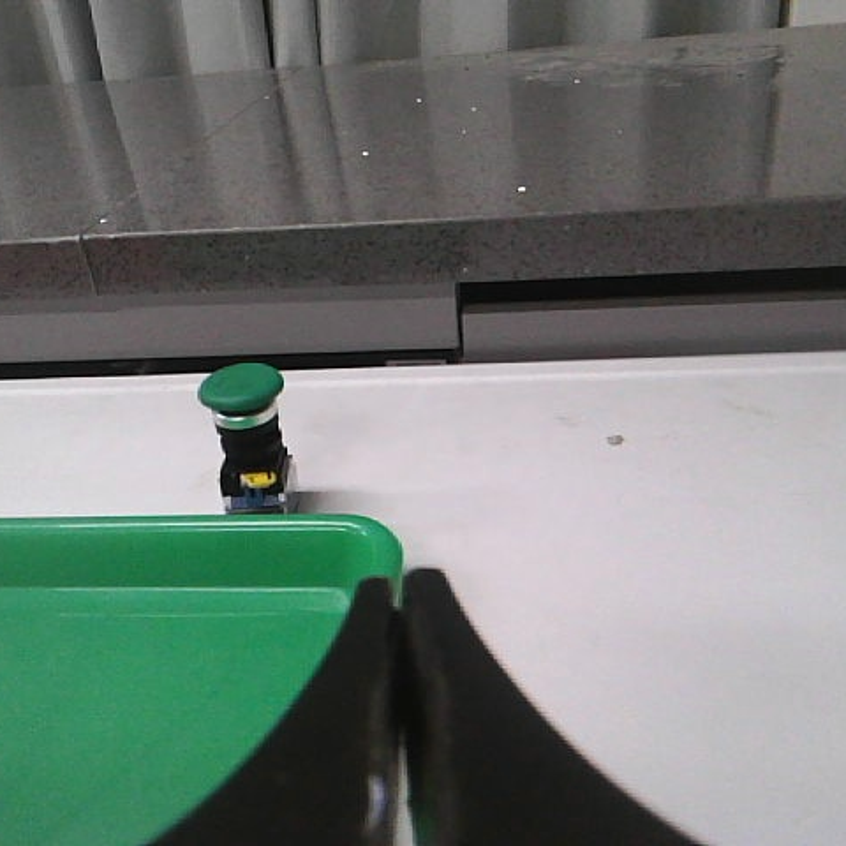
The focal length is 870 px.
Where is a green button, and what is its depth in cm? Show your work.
Position in the image: (240, 388)
Edge pixels: (200, 389), (281, 389)
Size in the image = 281 - 200 = 81 px
True size ≈ 3.6 cm
Depth = focal length * true size / size in the image = 870 * 3.6 / 81 = 38.7 cm
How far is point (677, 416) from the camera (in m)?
0.477
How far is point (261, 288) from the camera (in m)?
0.535
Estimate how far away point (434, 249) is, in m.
0.509
